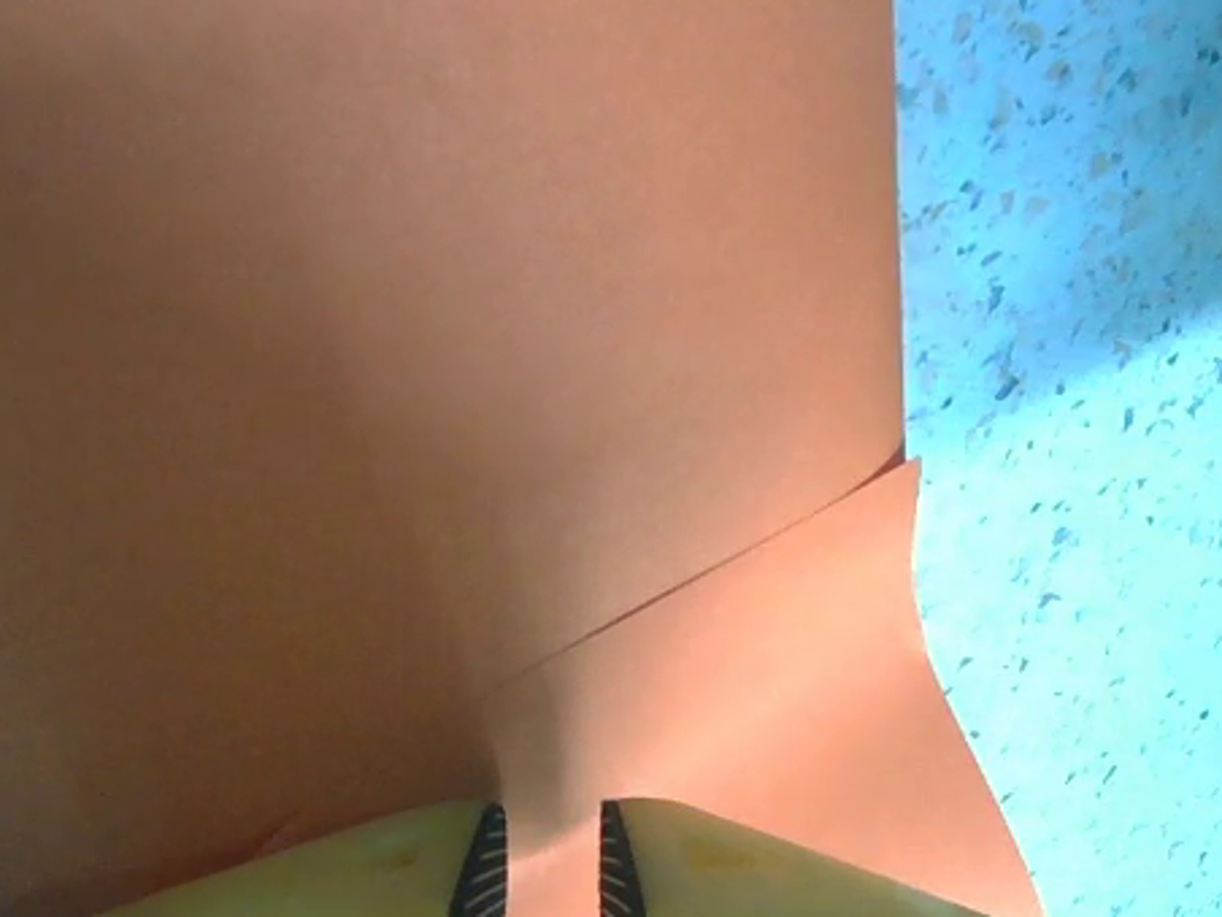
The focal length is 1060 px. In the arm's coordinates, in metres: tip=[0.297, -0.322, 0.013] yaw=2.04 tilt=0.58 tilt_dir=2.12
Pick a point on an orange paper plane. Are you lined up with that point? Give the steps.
Orange paper plane: at (263, 298)
Spot straight below the gripper: (534, 830)
Error right in the image ≈ -0.019 m
Error up in the image ≈ 0.051 m
Image right, in the arm's axes = (cos(yaw), sin(yaw)) = (cos(2.04), sin(2.04)) = (-0.452, 0.892)
Image up, in the arm's axes = (-sin(yaw), cos(yaw)) = (-0.892, -0.452)
Move = error right × image right + error up × image up = -0.019 × (-0.452, 0.892) + 0.051 × (-0.892, -0.452) = (-0.037, -0.040) m
Target = tip + move = (0.297, -0.322) + (-0.037, -0.040) = (0.260, -0.362) m
Length of the move = √((-0.037)² + (-0.040)²) = 0.054 m
Lined up (within 0.02 m)? 0.054 ≥ 0.02, so no
